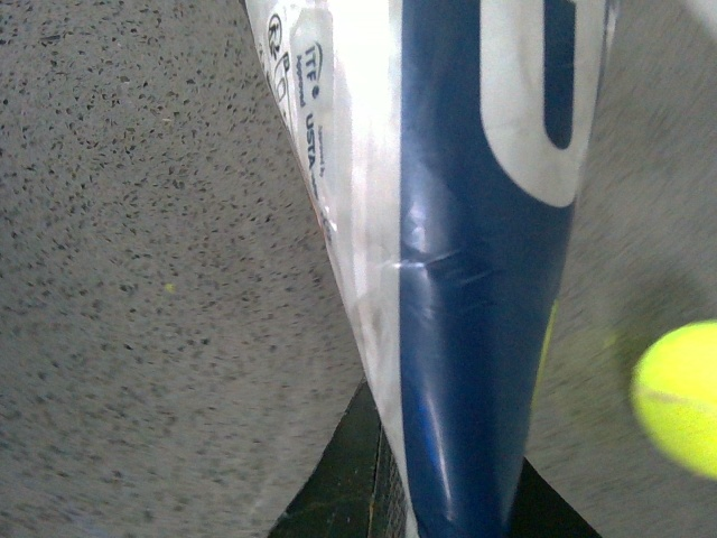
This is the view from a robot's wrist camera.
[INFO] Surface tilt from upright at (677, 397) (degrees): 4°
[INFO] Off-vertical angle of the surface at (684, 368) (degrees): 8°
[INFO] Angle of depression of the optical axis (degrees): 73°
